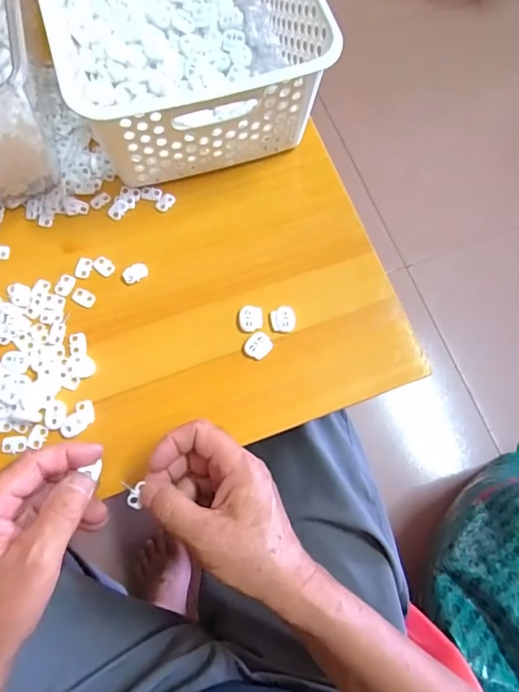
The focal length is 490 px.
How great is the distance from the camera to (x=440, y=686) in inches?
11.68

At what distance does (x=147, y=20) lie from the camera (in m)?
0.441

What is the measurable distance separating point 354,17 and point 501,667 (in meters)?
1.455

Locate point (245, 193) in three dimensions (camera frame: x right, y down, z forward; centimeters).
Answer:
(-1.3, -14.0, 44.8)

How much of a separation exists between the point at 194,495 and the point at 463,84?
1.331m

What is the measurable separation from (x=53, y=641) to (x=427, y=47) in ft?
4.853

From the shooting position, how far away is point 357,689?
305mm

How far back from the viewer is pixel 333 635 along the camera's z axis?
29.9cm

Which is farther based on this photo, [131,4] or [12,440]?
[131,4]

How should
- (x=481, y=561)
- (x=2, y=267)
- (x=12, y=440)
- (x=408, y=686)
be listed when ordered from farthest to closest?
(x=481, y=561)
(x=2, y=267)
(x=12, y=440)
(x=408, y=686)

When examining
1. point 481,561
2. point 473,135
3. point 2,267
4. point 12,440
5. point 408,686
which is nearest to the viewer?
point 408,686

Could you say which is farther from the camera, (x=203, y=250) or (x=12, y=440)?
(x=203, y=250)

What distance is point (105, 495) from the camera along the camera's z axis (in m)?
0.375

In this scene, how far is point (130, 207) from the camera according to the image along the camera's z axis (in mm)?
442

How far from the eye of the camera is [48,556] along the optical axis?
0.932 feet

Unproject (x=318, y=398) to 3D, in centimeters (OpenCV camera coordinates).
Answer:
(4.9, 4.3, 39.9)

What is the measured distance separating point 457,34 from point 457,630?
51.67 inches

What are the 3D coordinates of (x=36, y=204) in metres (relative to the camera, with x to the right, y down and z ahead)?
(-0.200, -0.126, 0.435)

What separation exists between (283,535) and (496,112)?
1.280 metres

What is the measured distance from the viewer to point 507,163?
4.065 feet

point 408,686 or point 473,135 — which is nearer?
point 408,686

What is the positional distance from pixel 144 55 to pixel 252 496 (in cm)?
38.8

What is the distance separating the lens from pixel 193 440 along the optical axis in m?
0.340
